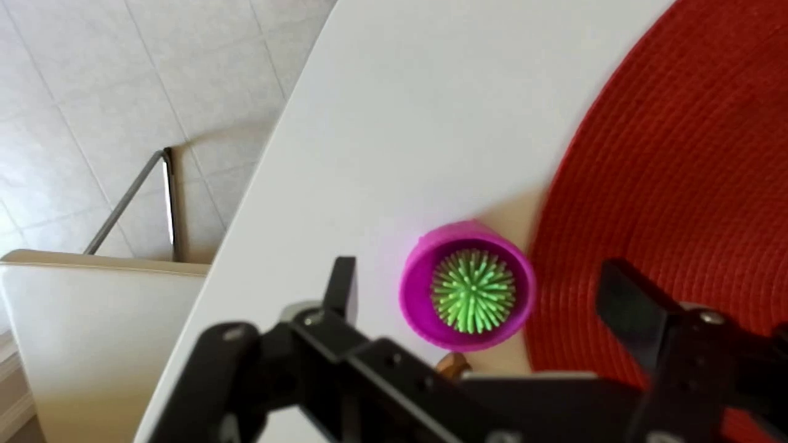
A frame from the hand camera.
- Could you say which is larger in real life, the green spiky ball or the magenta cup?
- the magenta cup
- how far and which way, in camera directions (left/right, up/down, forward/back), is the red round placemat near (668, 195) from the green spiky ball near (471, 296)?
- right 92 mm, up 44 mm, forward 12 mm
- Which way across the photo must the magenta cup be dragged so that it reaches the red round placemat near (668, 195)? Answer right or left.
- right
